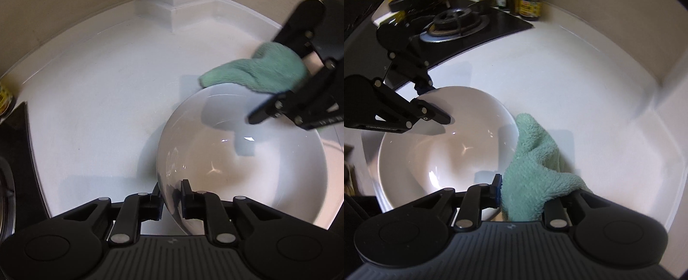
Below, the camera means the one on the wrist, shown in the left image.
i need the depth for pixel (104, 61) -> 30.9 cm
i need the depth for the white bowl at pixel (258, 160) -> 18.2 cm
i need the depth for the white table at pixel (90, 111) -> 25.4 cm
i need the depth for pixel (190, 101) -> 15.4 cm
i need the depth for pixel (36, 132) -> 24.7 cm
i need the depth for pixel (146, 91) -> 26.3 cm
